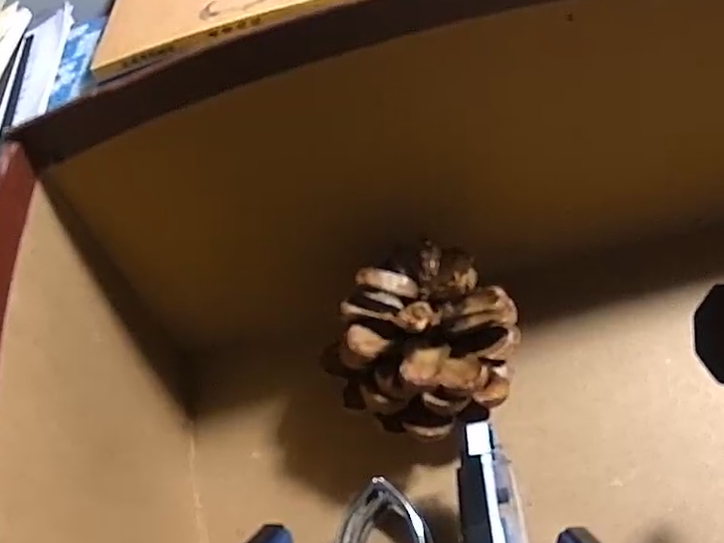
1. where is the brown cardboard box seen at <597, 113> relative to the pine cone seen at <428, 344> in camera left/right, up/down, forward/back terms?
Right by 1.7 in, up by 2.3 in, back by 0.5 in
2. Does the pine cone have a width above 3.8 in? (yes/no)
No
